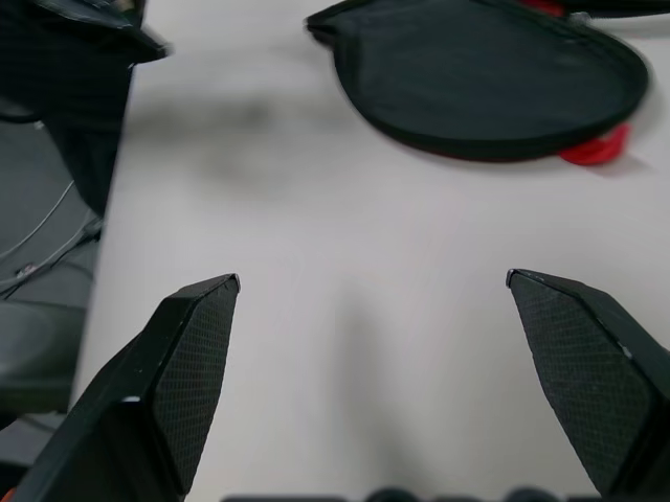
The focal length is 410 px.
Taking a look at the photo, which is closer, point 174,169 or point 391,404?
point 391,404

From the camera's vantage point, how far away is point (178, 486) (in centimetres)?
6.5

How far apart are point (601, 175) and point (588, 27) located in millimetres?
138

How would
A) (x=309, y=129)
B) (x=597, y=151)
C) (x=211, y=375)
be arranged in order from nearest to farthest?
1. (x=211, y=375)
2. (x=597, y=151)
3. (x=309, y=129)

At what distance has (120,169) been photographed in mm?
265

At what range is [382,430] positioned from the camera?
14.0 centimetres

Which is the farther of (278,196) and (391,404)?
(278,196)

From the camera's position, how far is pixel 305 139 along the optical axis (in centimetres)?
25.1

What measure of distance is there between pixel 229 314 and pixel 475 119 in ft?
0.643

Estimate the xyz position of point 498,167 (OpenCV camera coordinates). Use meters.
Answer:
(0.087, -0.042, 0.211)

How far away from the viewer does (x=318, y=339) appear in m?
0.163

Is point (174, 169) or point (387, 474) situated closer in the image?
point (387, 474)

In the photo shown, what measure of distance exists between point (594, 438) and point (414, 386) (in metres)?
0.080

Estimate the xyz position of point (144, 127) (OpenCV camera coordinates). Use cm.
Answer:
(-13.2, -8.8, 29.3)

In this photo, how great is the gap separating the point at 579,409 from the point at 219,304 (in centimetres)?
7.2

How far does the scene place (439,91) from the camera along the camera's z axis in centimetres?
25.8

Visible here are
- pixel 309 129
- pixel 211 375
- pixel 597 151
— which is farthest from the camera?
pixel 309 129

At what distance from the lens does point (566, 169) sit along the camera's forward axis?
0.203 m

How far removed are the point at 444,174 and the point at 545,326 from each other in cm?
14.1

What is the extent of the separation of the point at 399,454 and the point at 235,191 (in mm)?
158

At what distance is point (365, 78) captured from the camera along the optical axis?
0.917ft

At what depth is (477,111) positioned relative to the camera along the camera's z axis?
0.240 metres

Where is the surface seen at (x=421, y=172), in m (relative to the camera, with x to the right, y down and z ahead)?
(0.048, -0.042, 0.218)
